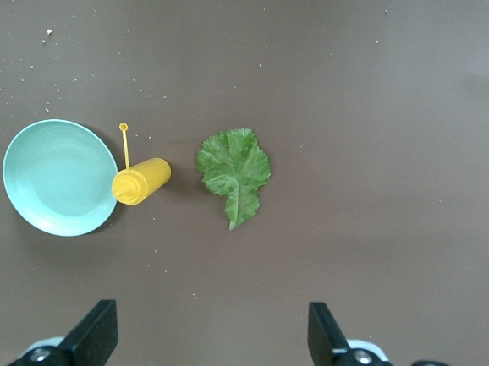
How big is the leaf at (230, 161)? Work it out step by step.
True span: about 14.1 cm
Opposite edges: (216, 135), (257, 209)
Span in the image = sqrt((257 - 216)^2 + (209 - 135)^2) = 85 px
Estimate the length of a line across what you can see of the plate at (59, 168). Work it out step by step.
True span: about 19.5 cm
Opposite edges: (60, 120), (60, 235)
Span in the image = 235 - 120 = 115 px
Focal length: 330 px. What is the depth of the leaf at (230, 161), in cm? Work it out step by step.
Distance = focal length * true span / span in the image = 330 * 14.1 / 85 = 54.7 cm
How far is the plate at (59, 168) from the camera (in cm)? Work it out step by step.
Distance = focal length * true span / span in the image = 330 * 19.5 / 115 = 56.0 cm
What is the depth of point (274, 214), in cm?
56.9
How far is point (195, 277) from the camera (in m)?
0.60
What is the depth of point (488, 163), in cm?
54.0
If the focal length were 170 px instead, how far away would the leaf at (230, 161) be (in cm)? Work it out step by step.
Distance = focal length * true span / span in the image = 170 * 14.1 / 85 = 28.2 cm
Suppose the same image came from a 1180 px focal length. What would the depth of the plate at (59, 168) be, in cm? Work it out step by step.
Distance = focal length * true span / span in the image = 1180 * 19.5 / 115 = 200.1 cm
